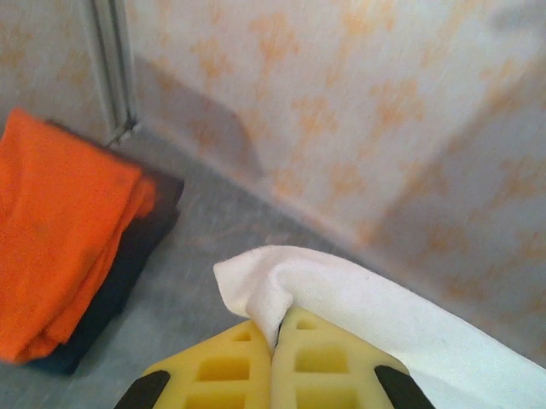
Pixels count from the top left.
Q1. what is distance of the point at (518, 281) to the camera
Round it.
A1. That's 40 cm.

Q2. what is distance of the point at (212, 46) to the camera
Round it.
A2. That's 39 cm.

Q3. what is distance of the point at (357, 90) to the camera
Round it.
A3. That's 34 cm.

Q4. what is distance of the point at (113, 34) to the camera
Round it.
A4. That's 42 cm.

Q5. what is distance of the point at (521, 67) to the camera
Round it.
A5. That's 26 cm.

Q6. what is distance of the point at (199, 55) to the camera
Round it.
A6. That's 41 cm.

